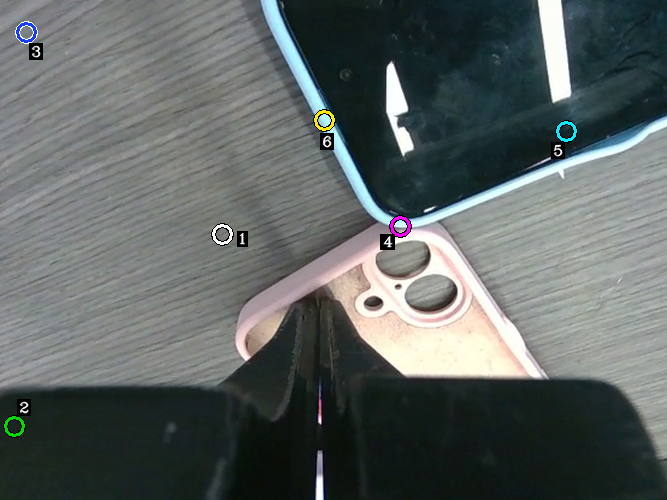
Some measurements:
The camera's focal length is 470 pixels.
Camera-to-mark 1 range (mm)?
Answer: 136
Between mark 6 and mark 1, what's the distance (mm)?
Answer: 49
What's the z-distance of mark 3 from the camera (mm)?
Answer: 103
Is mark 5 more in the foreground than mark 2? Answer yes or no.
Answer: no
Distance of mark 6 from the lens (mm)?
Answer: 106
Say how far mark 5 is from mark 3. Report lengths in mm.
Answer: 126
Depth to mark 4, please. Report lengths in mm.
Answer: 125
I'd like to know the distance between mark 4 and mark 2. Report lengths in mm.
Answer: 103
